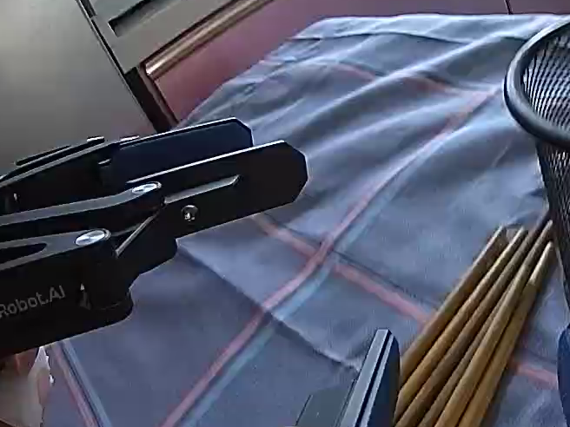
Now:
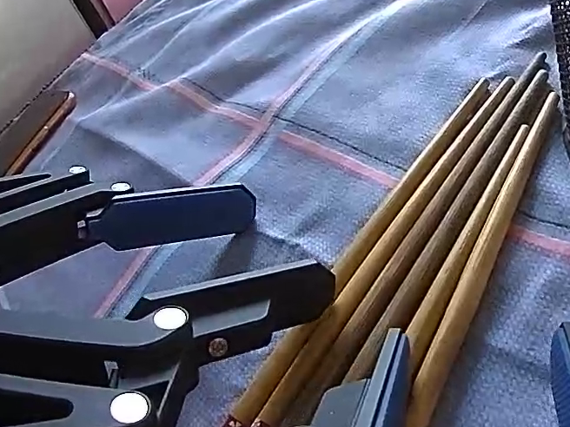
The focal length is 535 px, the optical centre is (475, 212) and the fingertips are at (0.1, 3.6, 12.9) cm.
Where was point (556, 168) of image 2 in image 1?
[555, 312]
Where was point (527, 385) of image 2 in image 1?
out of view
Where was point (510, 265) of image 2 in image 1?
[513, 393]
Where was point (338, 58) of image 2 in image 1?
[383, 197]
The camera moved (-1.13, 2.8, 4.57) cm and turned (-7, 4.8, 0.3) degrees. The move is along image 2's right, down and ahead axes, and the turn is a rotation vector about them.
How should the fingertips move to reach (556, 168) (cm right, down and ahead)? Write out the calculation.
Same point in image 1: (555, 312)
Lens distortion: small
Corrected for the turn = (555, 312) rotated by (7, -4.8, -0.3) degrees = (509, 245)
Disparity in y = 245 − 168 = 77 px
Pixels from centre = 245 − 212 = 33 px
Depth = (focal length × move down − pixels from centre × move ahead) / disparity = (535 × 2.8 − 33 × 4.57) / 77 = (1498 − 150.81) / 77 = 1347.19 / 77 = 17.5 cm
Right of the camera = (x − centre x) × depth / focal length = (556 − 475) × 17.5 / 535 = 2.6 cm
Down from the camera = (y − centre y) × depth / focal length = (168 − 212) × 17.5 / 535 = -1.4 cm
Offset = (right, down, depth) − fingertips = (2.6, -1.4, 17.5) − (0.1, 3.6, 12.9) = (2.5, -5.0, 4.6) cm
Between the fingers? no
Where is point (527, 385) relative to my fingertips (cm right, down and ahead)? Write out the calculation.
Same point in image 1: out of view, so can't triangulate
Depth by eye ≈ 12.5 cm
Right of the camera ≈ 1.3 cm
Down from the camera ≈ 4.2 cm
Offset = (right, down, depth) − fingertips = (1.3, 4.2, 12.5) − (0.1, 3.6, 12.9) = (1.2, 0.6, -0.4) cm
Between the fingers? yes
